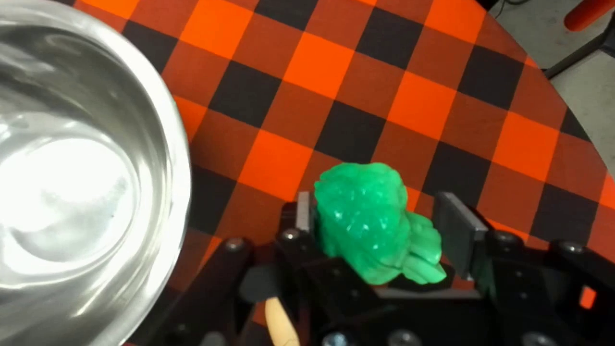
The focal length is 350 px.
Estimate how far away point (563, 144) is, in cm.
26.1
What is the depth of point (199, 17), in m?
0.26
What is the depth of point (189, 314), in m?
0.09
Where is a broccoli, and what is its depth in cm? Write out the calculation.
Position in the image: (362, 216)
Edges: (373, 162), (384, 284)
Span in the image = sqrt((384 - 373)**2 + (284 - 162)**2) = 122 px
True span ~ 5.0 cm
Distance from the camera = focal length * true span / span in the image = 350 * 5.0 / 122 = 14.3 cm
